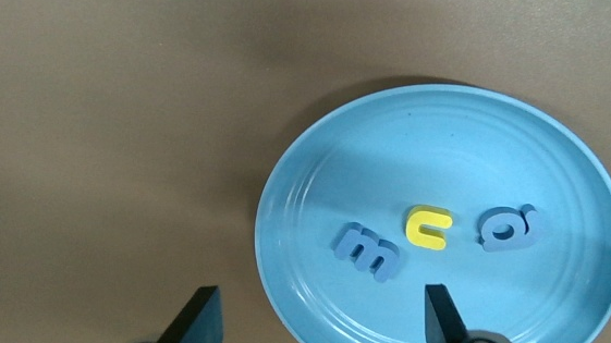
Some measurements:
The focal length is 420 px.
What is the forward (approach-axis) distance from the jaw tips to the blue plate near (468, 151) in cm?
6.5

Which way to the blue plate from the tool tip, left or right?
right

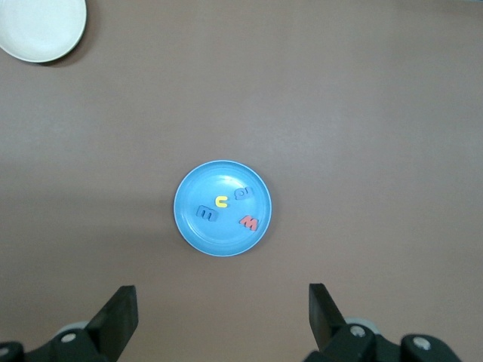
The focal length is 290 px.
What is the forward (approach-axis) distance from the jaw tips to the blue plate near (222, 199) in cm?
44.4

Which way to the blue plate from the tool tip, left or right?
left

